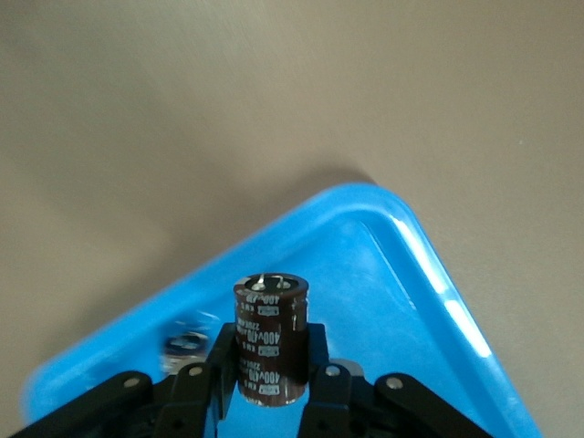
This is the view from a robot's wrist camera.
Width-wise, the electrolytic capacitor @ 271,333 comes in at 2.8 cm.
The object referred to as the electrolytic capacitor @ 271,333 is roughly 5.2 cm long.
